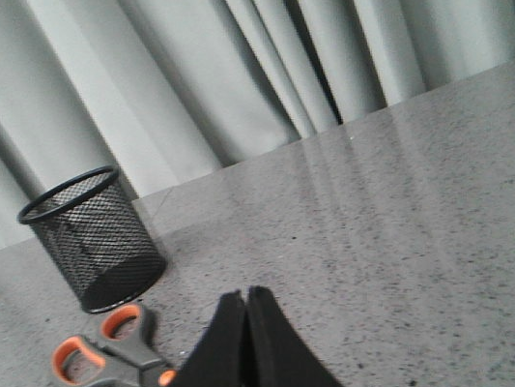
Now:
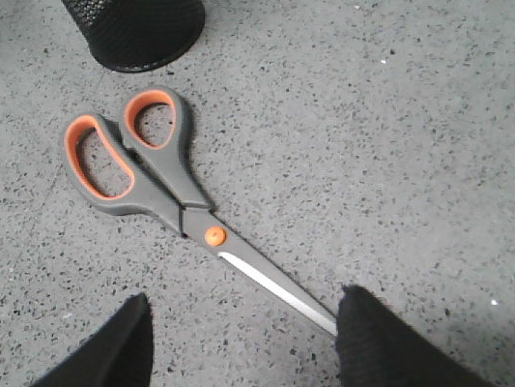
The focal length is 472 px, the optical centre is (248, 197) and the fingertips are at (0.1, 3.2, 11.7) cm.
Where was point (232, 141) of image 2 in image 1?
[185, 321]
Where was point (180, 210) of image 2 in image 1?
[140, 372]
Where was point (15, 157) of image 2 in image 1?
out of view
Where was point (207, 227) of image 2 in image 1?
[160, 373]
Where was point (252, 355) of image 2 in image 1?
out of view
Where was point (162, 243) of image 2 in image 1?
out of view
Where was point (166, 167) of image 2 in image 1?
[129, 347]
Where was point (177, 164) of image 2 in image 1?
[138, 343]
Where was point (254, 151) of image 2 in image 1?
[201, 321]
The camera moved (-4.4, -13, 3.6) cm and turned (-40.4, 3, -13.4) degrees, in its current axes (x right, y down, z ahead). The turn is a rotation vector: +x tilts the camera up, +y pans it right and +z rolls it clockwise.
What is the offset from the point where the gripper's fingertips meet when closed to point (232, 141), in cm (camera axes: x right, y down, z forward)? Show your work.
In image 1: (185, 321)
Lens distortion: small
With the camera's turn undone = (185, 321) rotated by (40.4, -3, 13.4) degrees = (166, -52)
Parallax in y = -52 - 141 = -193 px
Pixels from centre = -52 - 197 = -249 px
Depth = (focal length * move down - pixels from centre * move ahead) / parallax = (472 * (-13) - (-249) * 3.6) / (-193) = (-6136 - (-896.4)) / (-193) = -5239.6 / (-193) = 27.1 cm
Right of the camera = (x - centre x) * depth / focal length = (232 - 248) * 27.1 / 472 = -0.9 cm
Down from the camera = (y - centre y) * depth / focal length = (141 - 197) * 27.1 / 472 = -3.2 cm
Offset = (right, down, depth) - fingertips = (-0.9, -3.2, 27.1) - (0.1, 3.2, 11.7) = (-1.0, -6.4, 15.4) cm
Is that point where the fingertips would close? no
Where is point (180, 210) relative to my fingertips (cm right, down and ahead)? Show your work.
In image 1: (140, 372)
Lens distortion: small
With the camera's turn undone = (140, 372) rotated by (40.4, -3, 13.4) degrees = (113, -7)
Parallax in y = -7 - 210 = -217 px
Pixels from centre = -7 - 197 = -204 px
Depth = (focal length * move down - pixels from centre * move ahead) / parallax = (472 * (-13) - (-204) * 3.6) / (-217) = (-6136 - (-734.4)) / (-217) = -5401.6 / (-217) = 24.9 cm
Right of the camera = (x - centre x) * depth / focal length = (180 - 248) * 24.9 / 472 = -3.6 cm
Down from the camera = (y - centre y) * depth / focal length = (210 - 197) * 24.9 / 472 = 0.7 cm
Offset = (right, down, depth) - fingertips = (-3.6, 0.7, 24.9) - (0.1, 3.2, 11.7) = (-3.7, -2.5, 13.2) cm
Is that point where the fingertips would close? no
